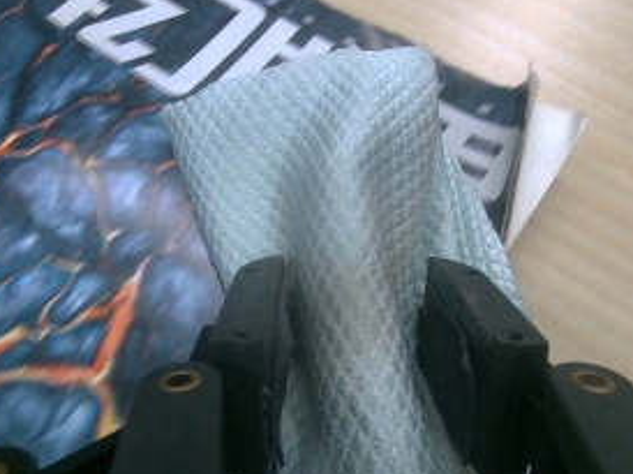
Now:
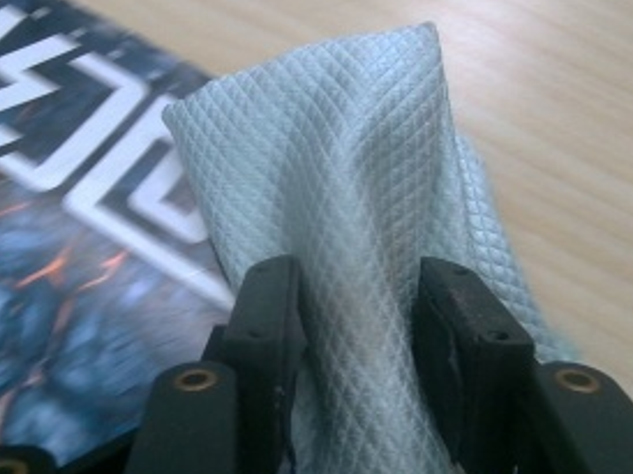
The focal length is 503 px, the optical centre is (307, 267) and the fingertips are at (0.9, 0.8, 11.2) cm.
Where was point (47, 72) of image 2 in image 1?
out of view
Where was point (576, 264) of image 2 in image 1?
out of view
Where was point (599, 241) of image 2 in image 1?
out of view
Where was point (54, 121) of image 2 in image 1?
[184, 38]
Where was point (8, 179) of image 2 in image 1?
[146, 84]
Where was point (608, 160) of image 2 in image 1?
out of view
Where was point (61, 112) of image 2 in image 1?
[190, 31]
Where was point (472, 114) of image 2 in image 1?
[561, 59]
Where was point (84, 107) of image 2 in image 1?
[210, 27]
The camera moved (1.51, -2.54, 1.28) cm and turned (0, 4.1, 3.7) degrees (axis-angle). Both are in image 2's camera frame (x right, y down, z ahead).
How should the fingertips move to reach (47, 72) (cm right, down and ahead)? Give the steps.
Same point in image 1: out of view, so can't triangulate
Depth by eye ≈ 13.2 cm
Right of the camera = (x − centre x) × depth / focal length = (47 − 307) × 13.2 / 503 = -6.8 cm
Down from the camera = (y − centre y) × depth / focal length = (72 − 267) × 13.2 / 503 = -5.1 cm
Offset = (right, down, depth) − fingertips = (-6.8, -5.1, 13.2) − (0.9, 0.8, 11.2) = (-7.7, -5.9, 2.0) cm
Is that point where the fingertips would close? no
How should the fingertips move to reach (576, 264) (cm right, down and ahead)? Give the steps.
Same point in image 1: out of view, so can't triangulate
Depth by eye ≈ 13.7 cm
Right of the camera = (x − centre x) × depth / focal length = (576 − 307) × 13.7 / 503 = 7.3 cm
Down from the camera = (y − centre y) × depth / focal length = (264 − 267) × 13.7 / 503 = -0.1 cm
Offset = (right, down, depth) − fingertips = (7.3, -0.1, 13.7) − (0.9, 0.8, 11.2) = (6.4, -0.9, 2.5) cm
Is that point where the fingertips would close? no
